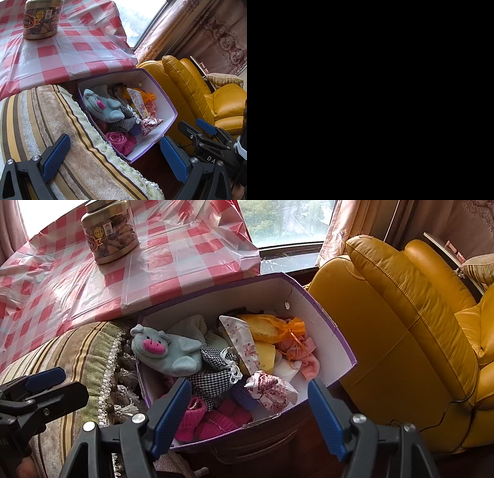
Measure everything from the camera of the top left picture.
1. what is the distance from camera to the surface at [61, 118] minus the distance to the striped plush cushion at [28, 124]
[millimeters]
31
2. what is the distance from camera to the red-and-white checked plastic cloth at [46, 53] minus the distance to the surface at [71, 123]
[millimeters]
94
3. what is the distance from camera to the surface at [165, 100] minus the distance to the surface at [107, 124]
[millimeters]
148
